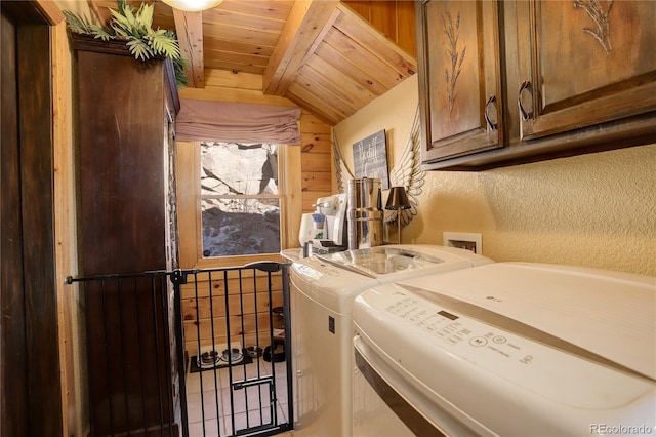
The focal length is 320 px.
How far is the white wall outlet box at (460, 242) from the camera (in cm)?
157.8
